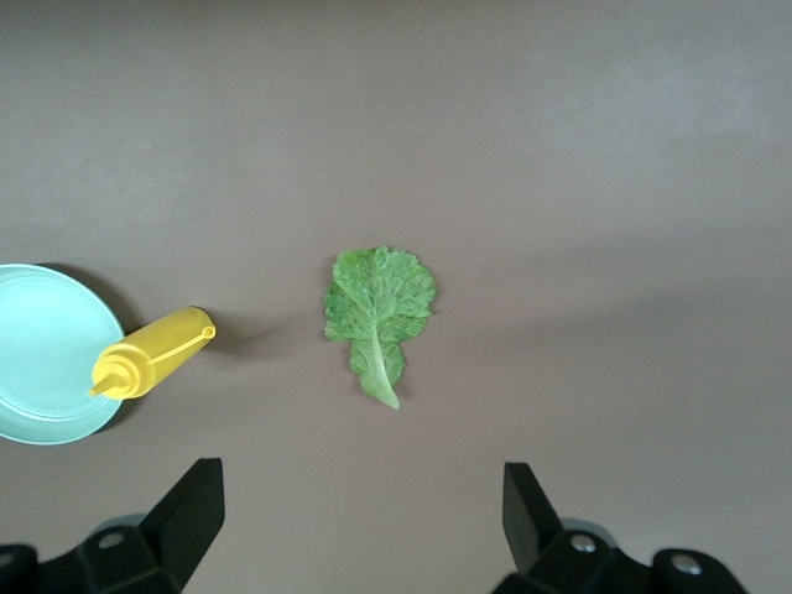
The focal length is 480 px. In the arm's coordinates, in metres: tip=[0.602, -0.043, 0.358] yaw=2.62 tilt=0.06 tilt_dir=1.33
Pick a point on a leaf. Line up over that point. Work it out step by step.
Leaf: at (380, 293)
Going straight down, the gripper lands at: (379, 298)
Gap right in the image ≈ 0.002 m
Gap up in the image ≈ 0.005 m
Image right, in the arm's axes = (cos(yaw), sin(yaw)) = (cos(2.62), sin(2.62)) = (-0.867, 0.498)
Image up, in the arm's axes = (-sin(yaw), cos(yaw)) = (-0.498, -0.867)
Move = gap right × image right + gap up × image up = 0.002 × (-0.867, 0.498) + 0.005 × (-0.498, -0.867) = (-0.004, -0.003) m
New position = tip + move = (0.602, -0.043) + (-0.004, -0.003) = (0.598, -0.046) m
Distance to move = √((-0.004)² + (-0.003)²) = 0.005 m
Lined up before moving (within 0.02 m)? 0.005 < 0.02, so yes
